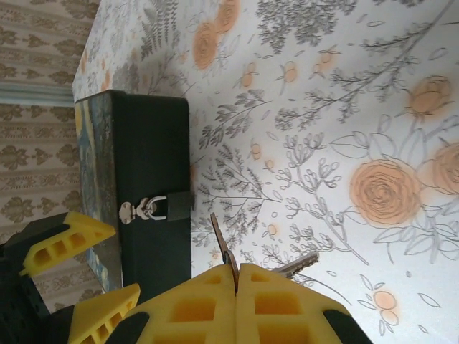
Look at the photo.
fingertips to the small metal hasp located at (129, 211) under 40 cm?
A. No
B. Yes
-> B
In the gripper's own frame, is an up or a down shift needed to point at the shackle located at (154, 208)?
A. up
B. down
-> B
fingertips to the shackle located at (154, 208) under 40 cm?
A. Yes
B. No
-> A
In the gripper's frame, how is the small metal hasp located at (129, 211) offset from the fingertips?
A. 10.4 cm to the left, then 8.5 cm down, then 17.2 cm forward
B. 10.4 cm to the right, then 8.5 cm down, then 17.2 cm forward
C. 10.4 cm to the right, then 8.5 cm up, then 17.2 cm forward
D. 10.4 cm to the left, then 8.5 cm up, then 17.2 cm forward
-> A
